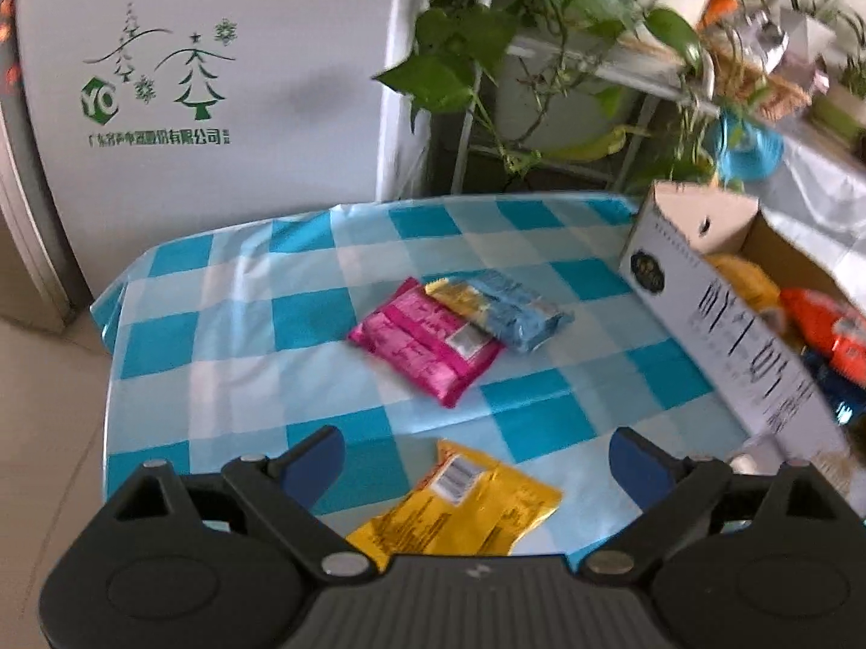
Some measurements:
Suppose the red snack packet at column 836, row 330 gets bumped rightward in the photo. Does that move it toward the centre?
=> No
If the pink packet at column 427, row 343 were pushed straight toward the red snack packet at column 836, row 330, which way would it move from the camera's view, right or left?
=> Right
